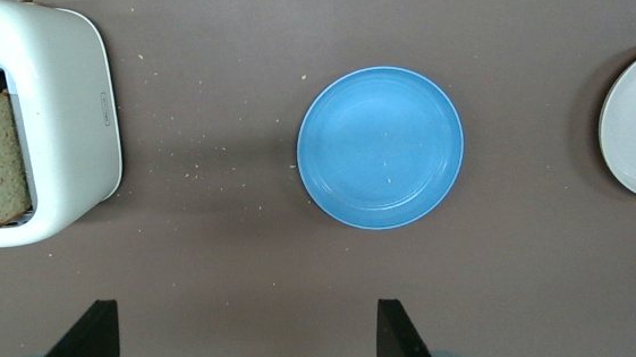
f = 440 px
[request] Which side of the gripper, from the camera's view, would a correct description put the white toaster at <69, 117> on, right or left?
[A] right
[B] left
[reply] B
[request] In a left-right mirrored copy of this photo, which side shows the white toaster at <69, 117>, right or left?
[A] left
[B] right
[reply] B
